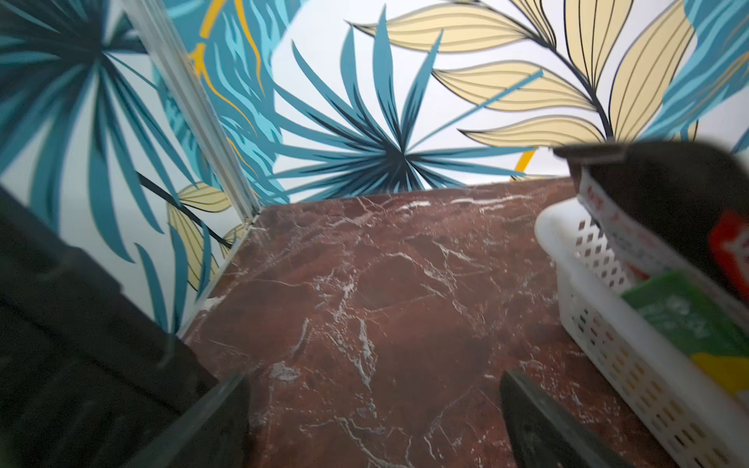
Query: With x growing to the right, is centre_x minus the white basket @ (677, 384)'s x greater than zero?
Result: no
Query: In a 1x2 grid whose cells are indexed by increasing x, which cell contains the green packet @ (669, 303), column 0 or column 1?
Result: column 1
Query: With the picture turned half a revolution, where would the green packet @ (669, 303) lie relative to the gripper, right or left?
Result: left
